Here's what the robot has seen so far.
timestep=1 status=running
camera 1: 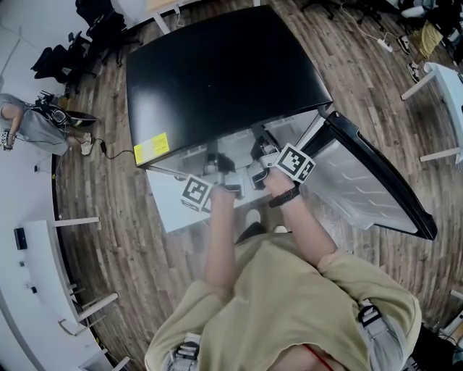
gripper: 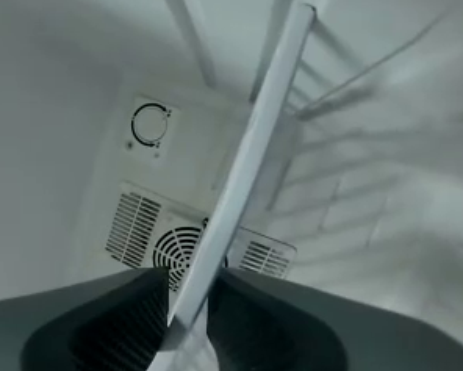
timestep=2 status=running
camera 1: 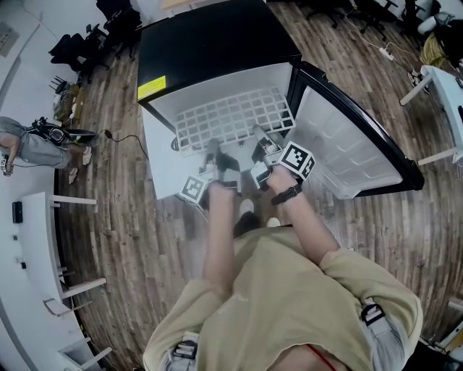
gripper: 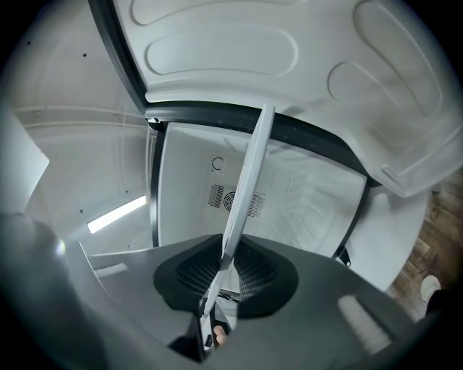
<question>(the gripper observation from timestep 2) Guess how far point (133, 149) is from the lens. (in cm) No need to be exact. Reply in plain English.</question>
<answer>The distance from the camera to point (133, 149) comes out to 190 centimeters.</answer>
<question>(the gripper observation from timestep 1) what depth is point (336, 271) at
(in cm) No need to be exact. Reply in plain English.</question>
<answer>Point (336, 271) lies at roughly 25 centimeters from the camera.</answer>
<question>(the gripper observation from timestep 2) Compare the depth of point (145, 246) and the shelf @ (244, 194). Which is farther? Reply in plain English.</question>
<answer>Comparing point (145, 246) with the shelf @ (244, 194), the object at greater depth is point (145, 246).</answer>
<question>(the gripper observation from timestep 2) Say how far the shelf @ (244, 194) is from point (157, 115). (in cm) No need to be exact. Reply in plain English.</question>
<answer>Measured point to point, the shelf @ (244, 194) and point (157, 115) are 16 centimeters apart.</answer>
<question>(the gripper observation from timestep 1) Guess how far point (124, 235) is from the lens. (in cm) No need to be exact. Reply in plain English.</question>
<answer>Point (124, 235) has a depth from the camera of 25 centimeters.</answer>
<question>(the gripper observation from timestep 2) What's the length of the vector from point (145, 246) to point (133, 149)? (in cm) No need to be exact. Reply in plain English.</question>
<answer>Point (133, 149) lies at a distance from point (145, 246) of about 245 centimeters.</answer>
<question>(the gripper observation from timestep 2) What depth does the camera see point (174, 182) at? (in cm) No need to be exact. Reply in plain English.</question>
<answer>Judging by eye, point (174, 182) is 22 centimeters from the camera.</answer>
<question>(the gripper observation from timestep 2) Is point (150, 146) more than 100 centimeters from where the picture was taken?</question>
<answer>yep</answer>
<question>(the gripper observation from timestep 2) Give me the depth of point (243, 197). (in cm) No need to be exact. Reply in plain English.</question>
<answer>Measured from the camera, point (243, 197) is 9 centimeters away.</answer>
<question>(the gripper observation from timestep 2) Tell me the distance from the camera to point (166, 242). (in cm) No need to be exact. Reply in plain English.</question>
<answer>The distance from the camera to point (166, 242) comes out to 23 centimeters.</answer>
